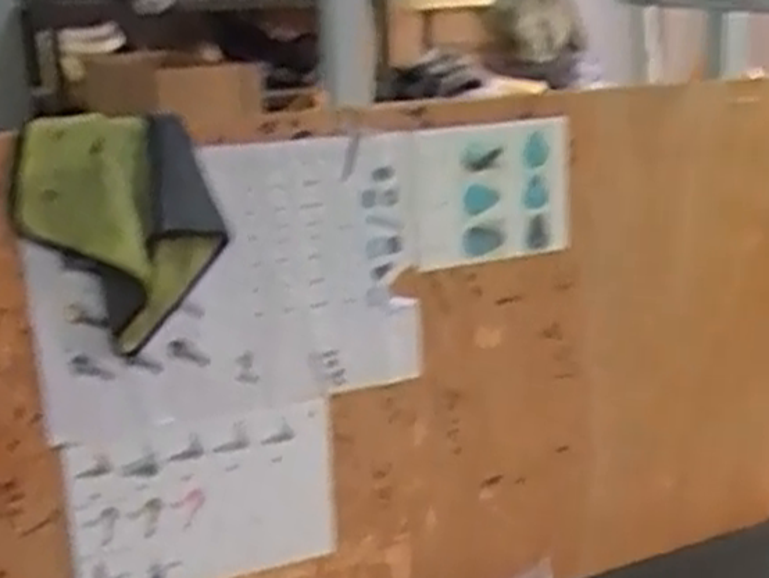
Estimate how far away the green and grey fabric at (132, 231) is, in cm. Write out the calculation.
Opposite edges: (122, 116), (122, 355)
True size ≈ 24.3 cm
Apparent size = 355 − 116 = 239 px
Focal length ≈ 1060 px
Depth = focal length × true size ÷ apparent size = 1060 × 24.3 ÷ 239 = 107.8 cm
